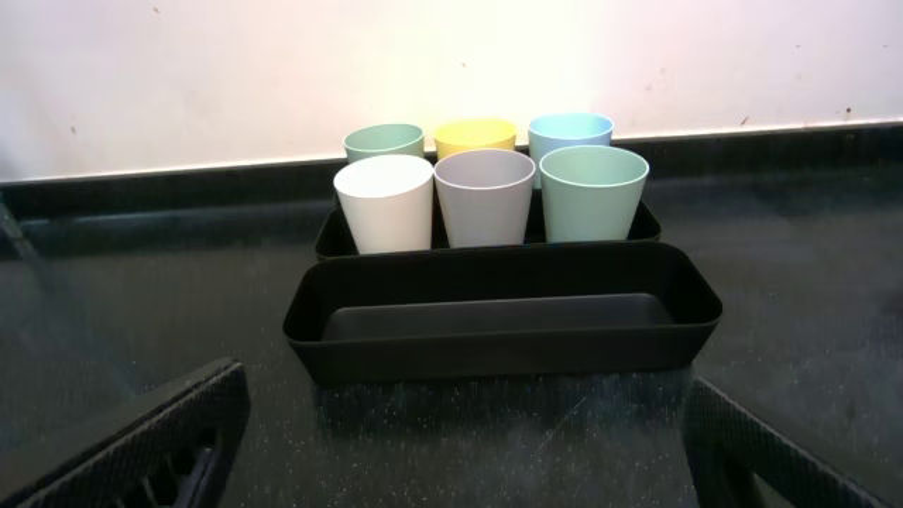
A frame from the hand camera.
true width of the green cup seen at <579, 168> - 67 millimeters
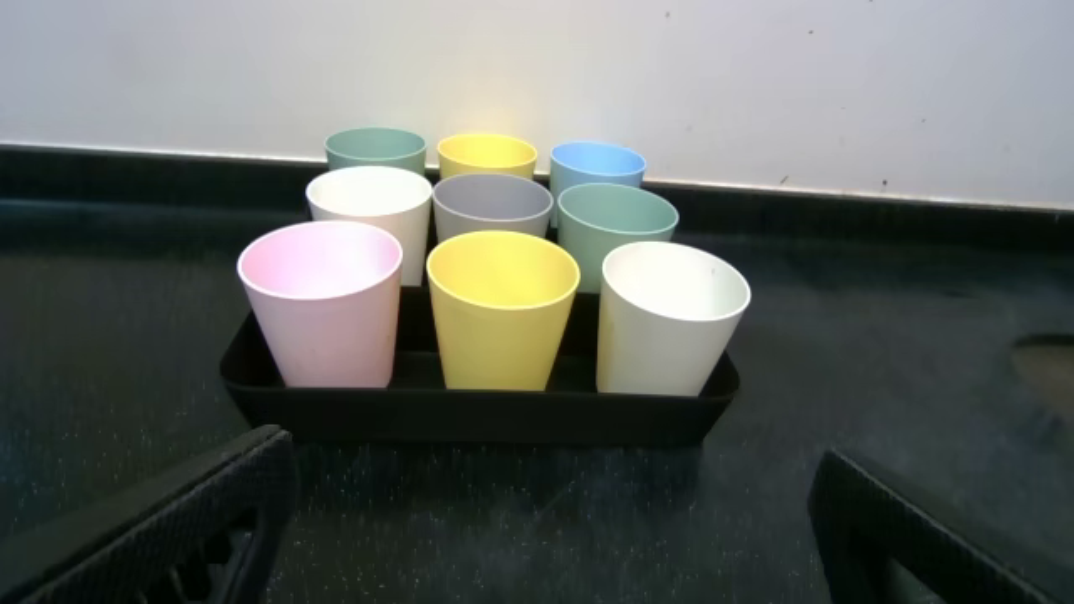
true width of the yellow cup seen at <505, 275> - 64 millimeters
